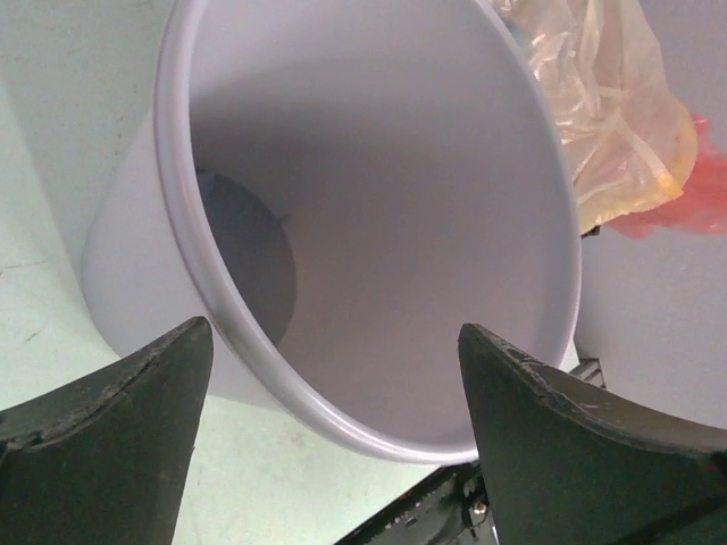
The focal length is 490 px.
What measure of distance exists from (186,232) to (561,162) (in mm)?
238

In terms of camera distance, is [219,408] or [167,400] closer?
[167,400]

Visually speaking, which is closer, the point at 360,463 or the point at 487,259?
the point at 487,259

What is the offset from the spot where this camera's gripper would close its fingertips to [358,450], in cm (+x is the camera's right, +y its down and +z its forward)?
(0.7, 4.4, 2.1)

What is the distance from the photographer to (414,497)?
534mm

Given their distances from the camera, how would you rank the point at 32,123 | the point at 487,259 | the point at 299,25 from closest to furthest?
the point at 299,25, the point at 487,259, the point at 32,123

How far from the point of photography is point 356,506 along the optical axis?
0.482 m

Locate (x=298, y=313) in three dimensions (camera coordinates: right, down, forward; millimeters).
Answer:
(-64, 40, 471)

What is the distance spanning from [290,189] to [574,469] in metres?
0.387

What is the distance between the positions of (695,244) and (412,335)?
0.547 meters

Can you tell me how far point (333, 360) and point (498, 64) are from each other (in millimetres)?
241

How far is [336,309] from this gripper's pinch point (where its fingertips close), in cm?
27.8

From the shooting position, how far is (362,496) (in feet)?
1.608

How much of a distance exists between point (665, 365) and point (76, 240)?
0.798 m

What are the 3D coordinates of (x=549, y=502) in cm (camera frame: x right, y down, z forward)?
(3.3, 4.1, 8.8)

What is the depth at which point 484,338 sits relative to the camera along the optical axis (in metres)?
0.128

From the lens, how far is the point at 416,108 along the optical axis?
32.4cm

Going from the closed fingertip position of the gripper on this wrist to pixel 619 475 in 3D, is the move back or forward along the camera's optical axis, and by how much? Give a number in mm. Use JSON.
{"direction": "back", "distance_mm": 83}

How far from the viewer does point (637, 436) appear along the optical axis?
0.066 meters

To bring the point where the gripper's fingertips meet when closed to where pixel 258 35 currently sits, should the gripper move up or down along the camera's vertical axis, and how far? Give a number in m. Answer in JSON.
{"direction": "up", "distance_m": 0.146}

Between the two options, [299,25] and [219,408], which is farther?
[219,408]

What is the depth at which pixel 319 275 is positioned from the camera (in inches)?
18.05

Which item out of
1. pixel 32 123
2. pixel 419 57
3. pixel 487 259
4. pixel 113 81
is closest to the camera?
pixel 419 57

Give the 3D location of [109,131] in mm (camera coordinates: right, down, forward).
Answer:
(-207, -115, 386)

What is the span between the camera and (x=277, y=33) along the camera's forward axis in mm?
267

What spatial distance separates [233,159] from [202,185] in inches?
1.54

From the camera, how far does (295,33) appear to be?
0.274m
